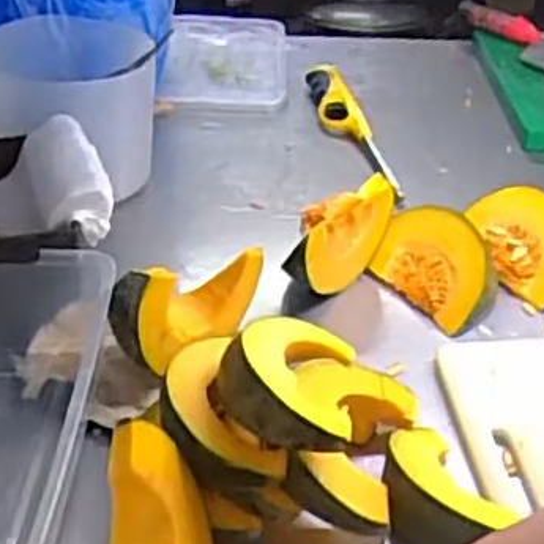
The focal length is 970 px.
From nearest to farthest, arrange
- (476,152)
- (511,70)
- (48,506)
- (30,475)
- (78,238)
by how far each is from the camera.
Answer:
1. (48,506)
2. (30,475)
3. (78,238)
4. (476,152)
5. (511,70)

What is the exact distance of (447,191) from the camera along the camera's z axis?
1.00 m

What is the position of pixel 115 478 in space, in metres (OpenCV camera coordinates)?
(-0.083, 0.111, 0.536)

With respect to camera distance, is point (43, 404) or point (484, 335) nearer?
point (43, 404)

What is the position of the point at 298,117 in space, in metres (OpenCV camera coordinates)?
(0.032, -0.180, 1.126)

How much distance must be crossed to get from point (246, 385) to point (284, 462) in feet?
0.17

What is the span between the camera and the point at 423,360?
0.74 m

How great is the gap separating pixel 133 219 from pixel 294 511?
1.344 feet

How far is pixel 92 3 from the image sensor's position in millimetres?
951

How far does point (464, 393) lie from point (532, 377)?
55mm

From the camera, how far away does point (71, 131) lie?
0.81 meters

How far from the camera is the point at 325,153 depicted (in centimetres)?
104.5

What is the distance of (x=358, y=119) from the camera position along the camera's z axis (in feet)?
3.54

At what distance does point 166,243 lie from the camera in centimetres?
92.4

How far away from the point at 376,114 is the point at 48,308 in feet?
1.75

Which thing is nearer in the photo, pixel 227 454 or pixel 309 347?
pixel 227 454

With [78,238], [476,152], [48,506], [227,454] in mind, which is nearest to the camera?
[48,506]

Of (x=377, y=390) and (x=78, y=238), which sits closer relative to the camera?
(x=377, y=390)

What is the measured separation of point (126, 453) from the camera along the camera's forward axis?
1.769 ft

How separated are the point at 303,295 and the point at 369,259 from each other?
0.07 metres

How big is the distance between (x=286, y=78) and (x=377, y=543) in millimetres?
739

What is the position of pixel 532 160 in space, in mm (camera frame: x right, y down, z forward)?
(281, -121, 1030)

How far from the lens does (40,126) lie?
2.764 ft
